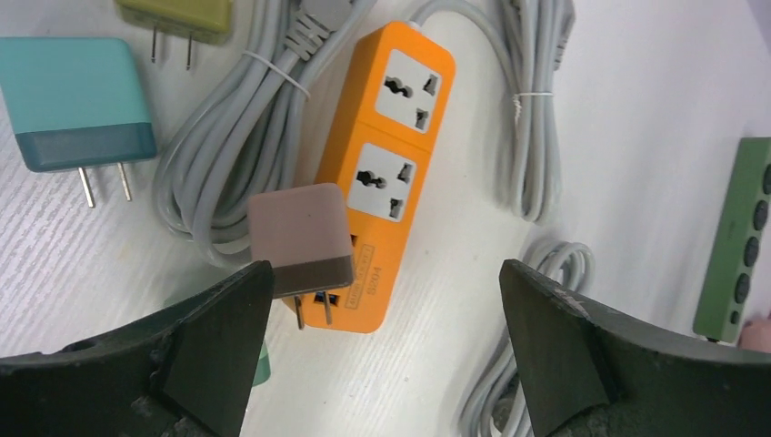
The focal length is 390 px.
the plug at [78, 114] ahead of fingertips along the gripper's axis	1.5 inches.
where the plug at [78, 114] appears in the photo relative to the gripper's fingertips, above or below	Above.
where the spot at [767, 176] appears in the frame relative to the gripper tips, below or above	Above.
